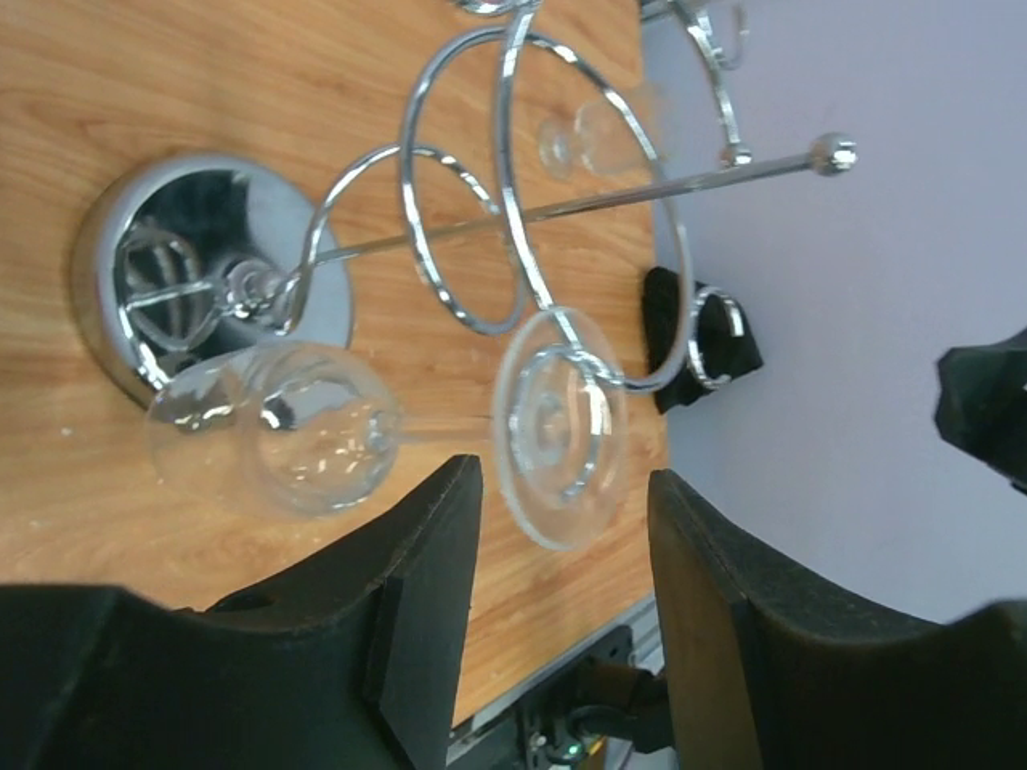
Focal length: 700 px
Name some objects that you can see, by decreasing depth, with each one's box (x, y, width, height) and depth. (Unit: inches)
black cloth: [642, 266, 122, 148]; 32.1 in
clear wine glass: [539, 82, 130, 96]; 24.2 in
clear wine glass: [146, 308, 481, 242]; 9.2 in

